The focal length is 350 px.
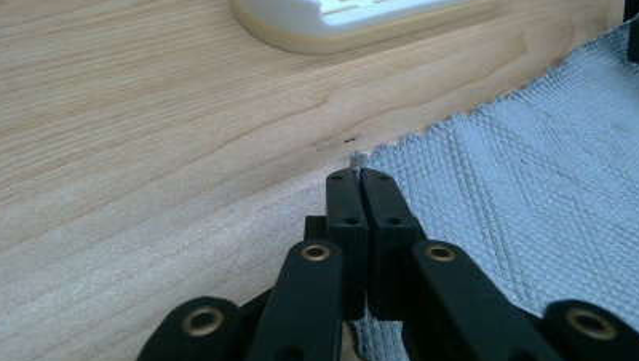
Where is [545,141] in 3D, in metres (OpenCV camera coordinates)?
(0.100, -0.017, 0.152)

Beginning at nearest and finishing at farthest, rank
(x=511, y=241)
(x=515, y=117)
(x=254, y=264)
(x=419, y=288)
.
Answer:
(x=419, y=288)
(x=254, y=264)
(x=511, y=241)
(x=515, y=117)

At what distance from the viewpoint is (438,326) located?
0.192 feet

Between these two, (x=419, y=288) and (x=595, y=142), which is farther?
(x=595, y=142)

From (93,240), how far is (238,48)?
0.302 ft

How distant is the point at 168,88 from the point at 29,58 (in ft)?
0.159

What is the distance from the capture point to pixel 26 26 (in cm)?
13.0

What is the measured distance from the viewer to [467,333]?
0.052 m

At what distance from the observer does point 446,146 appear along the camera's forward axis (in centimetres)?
13.7

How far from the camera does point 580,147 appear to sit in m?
0.154

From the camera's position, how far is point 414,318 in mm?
72

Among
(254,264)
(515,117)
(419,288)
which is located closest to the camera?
(419,288)

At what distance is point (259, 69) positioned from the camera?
141 mm

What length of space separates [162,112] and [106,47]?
0.039m

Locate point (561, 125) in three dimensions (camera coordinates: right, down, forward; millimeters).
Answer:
(113, -26, 159)

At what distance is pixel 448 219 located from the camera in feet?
0.398

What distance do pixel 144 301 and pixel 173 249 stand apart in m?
0.015

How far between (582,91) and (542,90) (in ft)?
0.083

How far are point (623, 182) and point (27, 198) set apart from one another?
22.0cm

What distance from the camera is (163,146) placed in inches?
4.52

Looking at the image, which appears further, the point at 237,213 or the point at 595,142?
the point at 595,142

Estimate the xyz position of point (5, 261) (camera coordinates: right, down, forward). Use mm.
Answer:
(-80, 20, 88)

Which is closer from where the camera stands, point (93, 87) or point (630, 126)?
point (93, 87)
